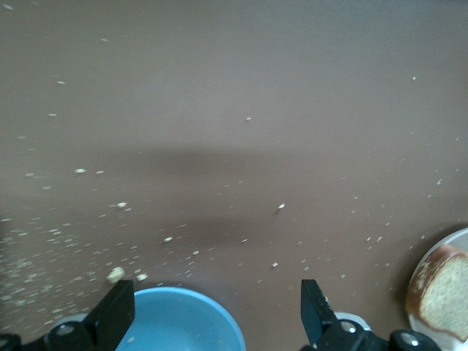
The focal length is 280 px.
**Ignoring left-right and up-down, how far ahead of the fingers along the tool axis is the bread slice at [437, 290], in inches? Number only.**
6.7

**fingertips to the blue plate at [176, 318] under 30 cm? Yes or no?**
Yes.

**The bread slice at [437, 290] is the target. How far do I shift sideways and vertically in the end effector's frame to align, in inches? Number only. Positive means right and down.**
[10.0, 3.5]

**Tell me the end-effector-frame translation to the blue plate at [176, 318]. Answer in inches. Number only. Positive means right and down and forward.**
[-2.5, 4.9, 6.7]

